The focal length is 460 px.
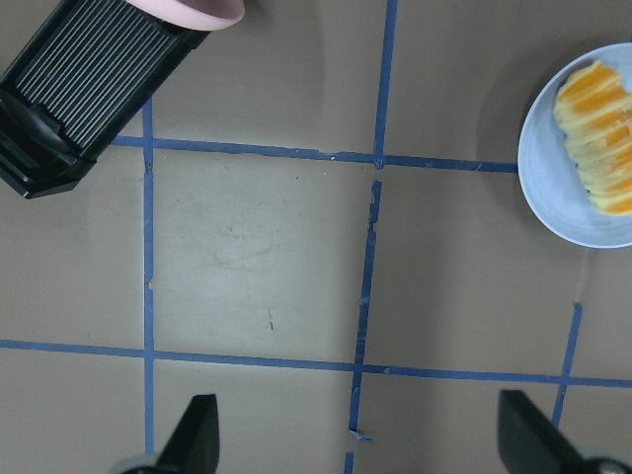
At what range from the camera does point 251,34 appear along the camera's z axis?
451 mm

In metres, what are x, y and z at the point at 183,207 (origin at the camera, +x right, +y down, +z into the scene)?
(-0.144, -0.033, 0.489)

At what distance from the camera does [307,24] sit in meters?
0.45

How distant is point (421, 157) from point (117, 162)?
31.7 cm

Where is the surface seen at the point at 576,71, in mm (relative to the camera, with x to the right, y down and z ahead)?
(246, -160, 435)

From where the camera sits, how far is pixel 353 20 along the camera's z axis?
44.8 centimetres

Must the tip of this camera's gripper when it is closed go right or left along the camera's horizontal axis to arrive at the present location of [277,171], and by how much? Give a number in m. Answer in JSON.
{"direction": "left", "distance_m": 0.055}

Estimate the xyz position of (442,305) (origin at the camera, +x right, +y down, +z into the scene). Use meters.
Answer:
(0.139, 0.075, 0.513)

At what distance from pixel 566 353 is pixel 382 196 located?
0.28 metres

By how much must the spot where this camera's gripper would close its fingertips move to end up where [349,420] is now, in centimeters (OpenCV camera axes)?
(2.4, 15.8, 38.4)

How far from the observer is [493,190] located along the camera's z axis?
0.48 m

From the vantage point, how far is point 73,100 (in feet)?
1.48

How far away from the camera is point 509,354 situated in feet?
1.73

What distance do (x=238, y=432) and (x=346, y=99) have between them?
401 millimetres

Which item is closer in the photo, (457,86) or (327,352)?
(457,86)

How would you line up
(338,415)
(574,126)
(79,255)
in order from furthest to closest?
(338,415)
(79,255)
(574,126)

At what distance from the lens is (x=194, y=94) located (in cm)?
46.3

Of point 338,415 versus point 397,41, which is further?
point 338,415

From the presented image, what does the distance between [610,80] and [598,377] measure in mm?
333

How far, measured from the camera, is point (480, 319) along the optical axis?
0.52 meters

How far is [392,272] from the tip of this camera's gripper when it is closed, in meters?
0.35

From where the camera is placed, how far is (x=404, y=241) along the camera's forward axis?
1.631 feet

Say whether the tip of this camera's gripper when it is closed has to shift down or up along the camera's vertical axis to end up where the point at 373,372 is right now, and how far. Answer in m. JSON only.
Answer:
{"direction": "down", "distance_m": 0.098}

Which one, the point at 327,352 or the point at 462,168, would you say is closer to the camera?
the point at 462,168

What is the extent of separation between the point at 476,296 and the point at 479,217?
89 mm

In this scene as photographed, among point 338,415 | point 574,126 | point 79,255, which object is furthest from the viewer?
point 338,415

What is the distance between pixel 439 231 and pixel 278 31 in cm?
26.4
